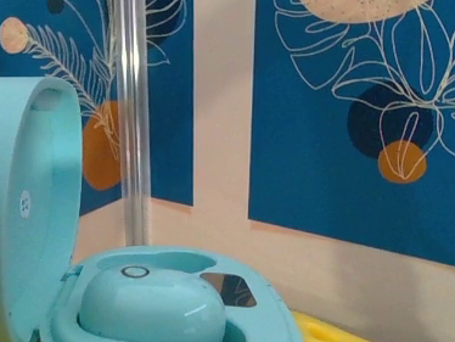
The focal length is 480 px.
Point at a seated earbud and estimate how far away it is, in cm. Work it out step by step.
Pixel: (168, 309)
Edges: (85, 290), (225, 324)
Apparent size = √((225 - 85)² + (324 - 290)²) = 144 px
Actual size ≈ 2.1 cm
Distance from the camera = focal length · actual size / apparent size = 480 · 2.1 / 144 = 7.0 cm
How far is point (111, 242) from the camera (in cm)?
92.1
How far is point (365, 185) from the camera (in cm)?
68.8
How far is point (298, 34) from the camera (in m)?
0.700
